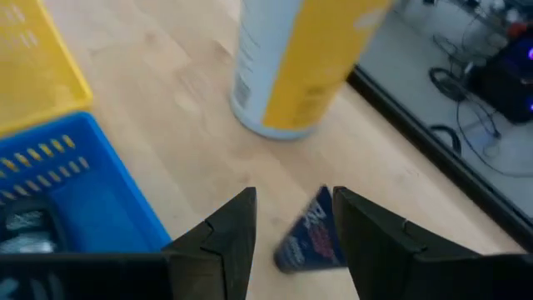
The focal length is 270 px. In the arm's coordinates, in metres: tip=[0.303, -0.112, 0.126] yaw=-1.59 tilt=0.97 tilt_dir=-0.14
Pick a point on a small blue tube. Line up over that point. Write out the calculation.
Small blue tube: pixel (306, 242)
Spot straight below the gripper: (252, 263)
Gap right in the picture ≈ 0.027 m
Gap up in the picture ≈ 0.003 m
Picture right, in the arm's axes = (cos(yaw), sin(yaw)) = (cos(-1.59), sin(-1.59)) = (-0.019, -1.000)
Picture up, in the arm's axes = (-sin(yaw), cos(yaw)) = (1.000, -0.019)
Move = gap right * picture right + gap up * picture up = 0.027 * (-0.019, -1.000) + 0.003 * (1.000, -0.019) = (0.002, -0.027) m
Goal = tip + move = (0.303, -0.112) + (0.002, -0.027) = (0.305, -0.139) m
Distance to move = sqrt(0.002^2 + (-0.027)^2) = 0.027 m
Already lined up (within 0.02 m)? 0.027 >= 0.02, so no
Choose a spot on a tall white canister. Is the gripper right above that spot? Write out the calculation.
Tall white canister: pixel (300, 62)
Spot straight below the gripper: (252, 263)
Gap right in the picture ≈ 0.017 m
Gap up in the picture ≈ 0.119 m
Picture right, in the arm's axes = (cos(yaw), sin(yaw)) = (cos(-1.59), sin(-1.59)) = (-0.019, -1.000)
Picture up, in the arm's axes = (-sin(yaw), cos(yaw)) = (1.000, -0.019)
Move = gap right * picture right + gap up * picture up = 0.017 * (-0.019, -1.000) + 0.119 * (1.000, -0.019) = (0.119, -0.019) m
Goal = tip + move = (0.303, -0.112) + (0.119, -0.019) = (0.422, -0.131) m
Distance to move = sqrt(0.119^2 + (-0.019)^2) = 0.121 m
Lined up (within 0.02 m)? 0.121 >= 0.02, so no
